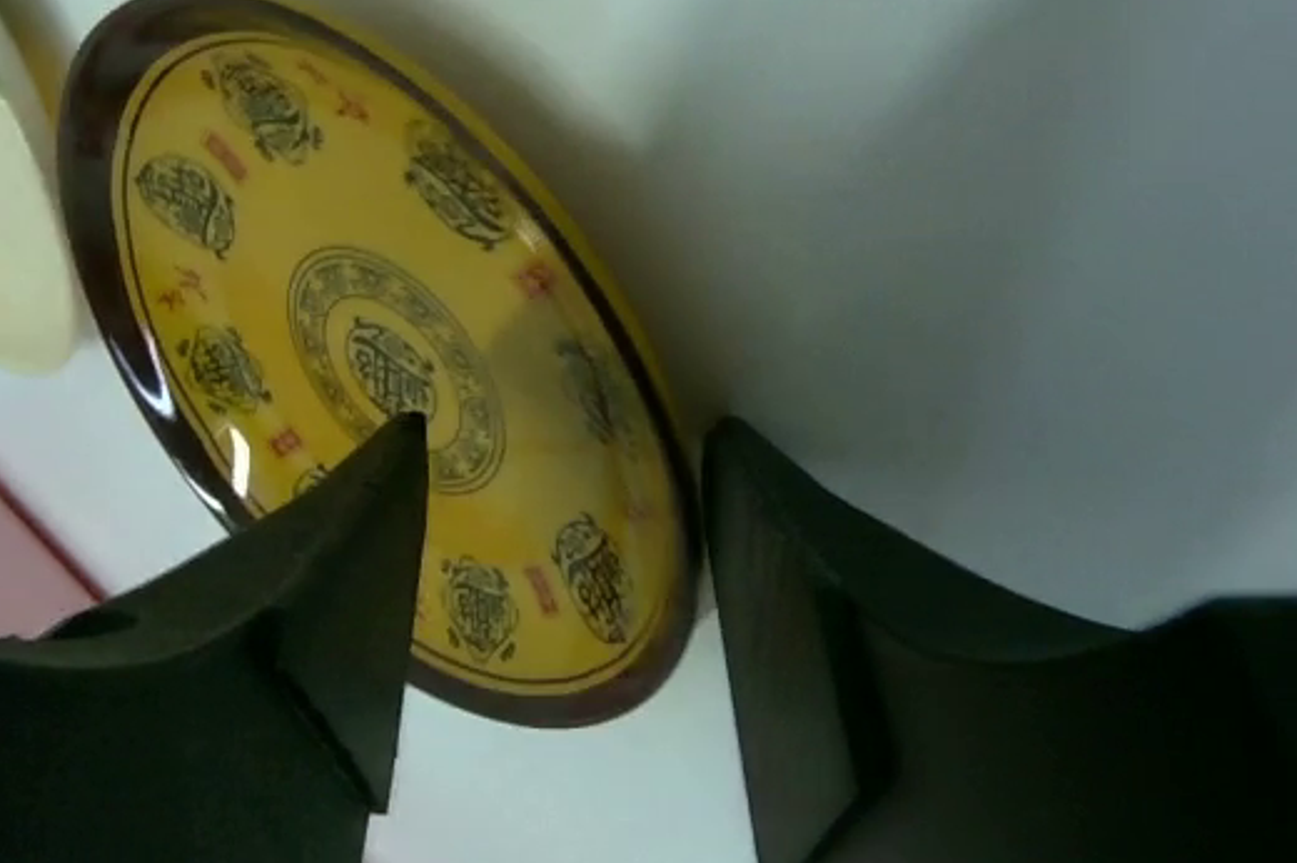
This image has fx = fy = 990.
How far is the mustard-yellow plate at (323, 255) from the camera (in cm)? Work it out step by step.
Actual size ~ 14.6 cm
Edges: (120, 7), (640, 699)
Size in the image = sqrt((640 - 120)**2 + (699 - 7)**2) = 866 px
Distance = focal length * actual size / size in the image = 990 * 14.6 / 866 = 16.7 cm
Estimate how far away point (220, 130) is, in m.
0.172
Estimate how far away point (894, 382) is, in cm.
12.6
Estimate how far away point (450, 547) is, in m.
0.196
